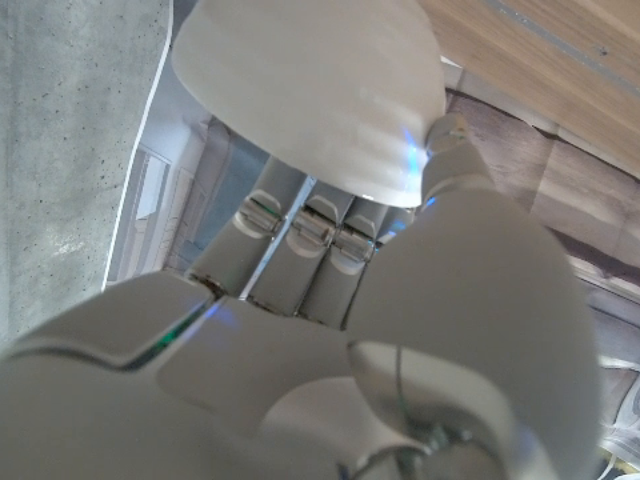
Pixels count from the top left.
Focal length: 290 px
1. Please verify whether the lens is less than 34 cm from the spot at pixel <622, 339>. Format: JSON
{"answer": false}
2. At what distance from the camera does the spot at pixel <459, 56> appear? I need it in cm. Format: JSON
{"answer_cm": 50.8}
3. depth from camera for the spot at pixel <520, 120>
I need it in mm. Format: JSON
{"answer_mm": 569}
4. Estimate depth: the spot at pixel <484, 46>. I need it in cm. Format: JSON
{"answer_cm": 41.7}
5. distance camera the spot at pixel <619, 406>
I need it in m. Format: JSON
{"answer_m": 0.688}
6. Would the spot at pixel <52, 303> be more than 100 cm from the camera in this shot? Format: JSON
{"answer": false}
